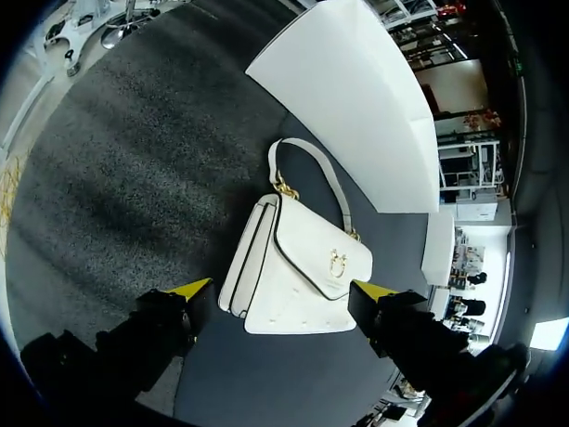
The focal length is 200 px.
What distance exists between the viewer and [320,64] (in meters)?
0.17

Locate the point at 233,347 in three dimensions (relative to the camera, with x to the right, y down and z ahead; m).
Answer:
(-0.064, 0.171, 0.202)

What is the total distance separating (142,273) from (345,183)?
0.33 m

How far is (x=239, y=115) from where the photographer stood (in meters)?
0.22

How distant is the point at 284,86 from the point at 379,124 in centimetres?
13.1

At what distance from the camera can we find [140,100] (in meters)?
0.14

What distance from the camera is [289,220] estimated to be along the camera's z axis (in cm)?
17.8

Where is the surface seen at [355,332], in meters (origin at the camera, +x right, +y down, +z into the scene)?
(0.164, 0.274, 0.371)

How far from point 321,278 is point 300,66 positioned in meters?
0.24

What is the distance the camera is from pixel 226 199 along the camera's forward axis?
20.9cm

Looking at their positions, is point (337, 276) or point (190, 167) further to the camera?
point (337, 276)

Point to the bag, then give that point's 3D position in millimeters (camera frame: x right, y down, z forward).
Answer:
(300, 267), at (15, 52, 182)

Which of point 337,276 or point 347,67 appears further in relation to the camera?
point 337,276

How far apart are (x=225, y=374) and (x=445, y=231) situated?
3.363ft

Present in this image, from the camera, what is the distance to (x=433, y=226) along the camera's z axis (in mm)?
783

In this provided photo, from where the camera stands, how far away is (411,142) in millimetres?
208

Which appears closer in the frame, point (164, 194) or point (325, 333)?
point (164, 194)

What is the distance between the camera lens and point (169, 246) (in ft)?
0.56
